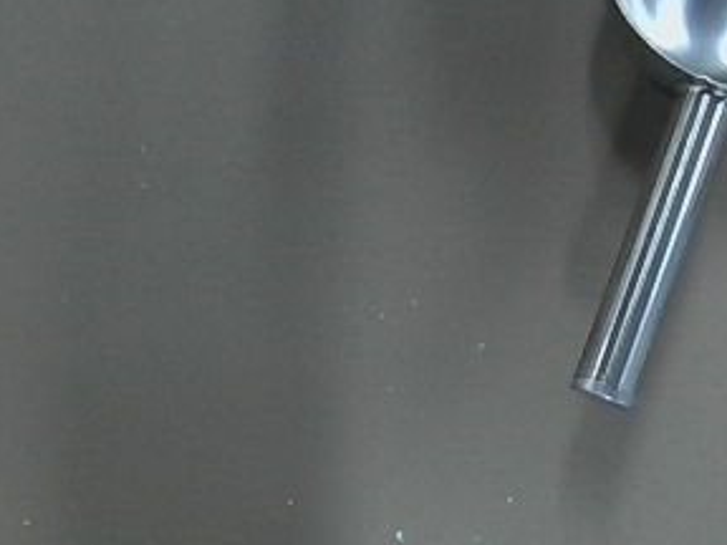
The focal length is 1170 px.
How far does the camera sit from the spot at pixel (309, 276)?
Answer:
38.2 centimeters
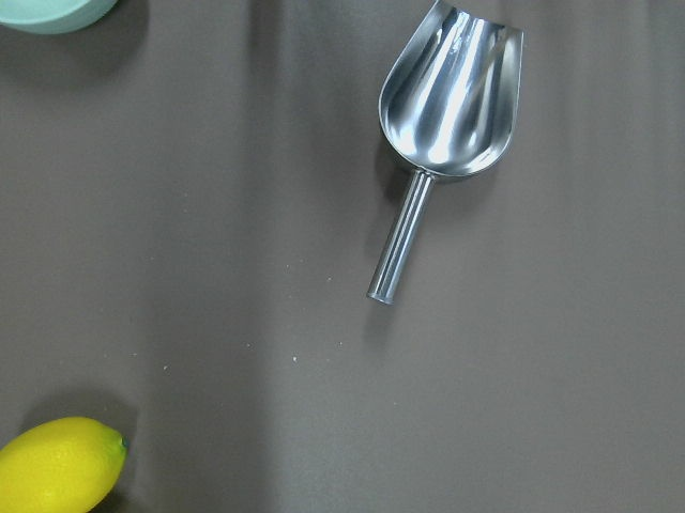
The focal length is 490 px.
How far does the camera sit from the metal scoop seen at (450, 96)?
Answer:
36.8 centimeters
